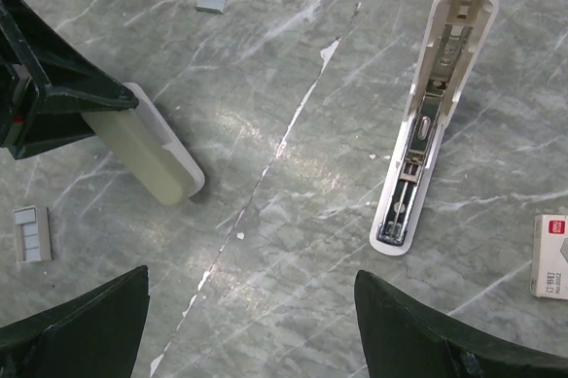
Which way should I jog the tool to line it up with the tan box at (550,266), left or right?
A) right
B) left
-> A
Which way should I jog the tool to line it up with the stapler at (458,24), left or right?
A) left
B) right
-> B
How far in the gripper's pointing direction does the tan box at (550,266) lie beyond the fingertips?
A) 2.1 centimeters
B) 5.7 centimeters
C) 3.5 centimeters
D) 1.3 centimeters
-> B
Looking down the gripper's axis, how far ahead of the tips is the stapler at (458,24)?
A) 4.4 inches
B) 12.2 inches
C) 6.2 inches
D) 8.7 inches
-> A
